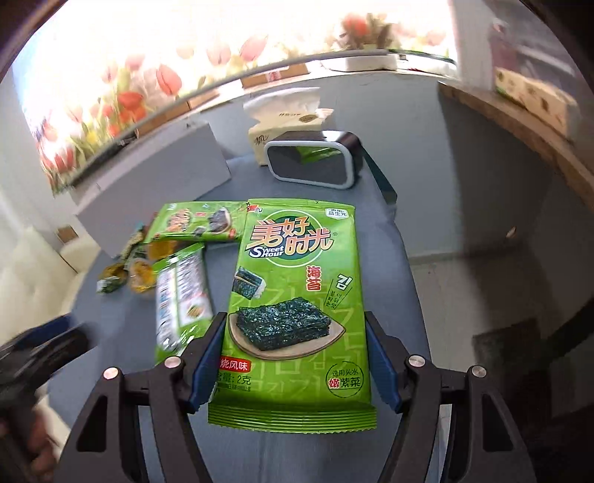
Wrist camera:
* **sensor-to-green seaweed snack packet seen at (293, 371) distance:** 4 inches
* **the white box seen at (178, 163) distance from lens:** 13 inches
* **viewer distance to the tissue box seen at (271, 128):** 13 inches
